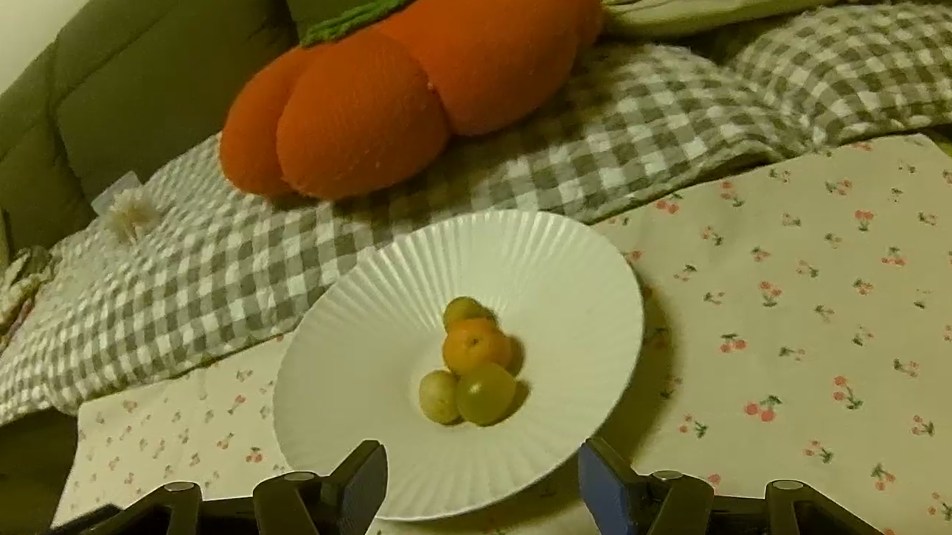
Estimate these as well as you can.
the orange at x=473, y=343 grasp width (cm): 3
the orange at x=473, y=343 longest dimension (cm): 4
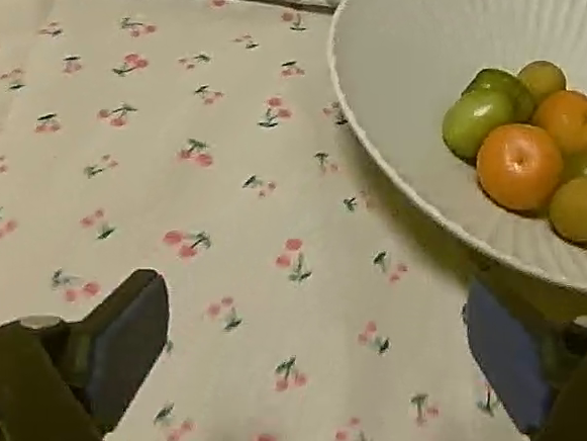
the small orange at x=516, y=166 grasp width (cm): 3
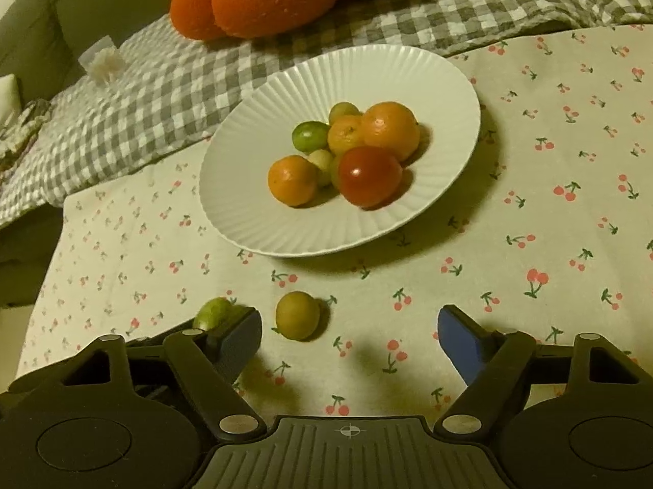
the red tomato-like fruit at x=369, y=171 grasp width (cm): 4
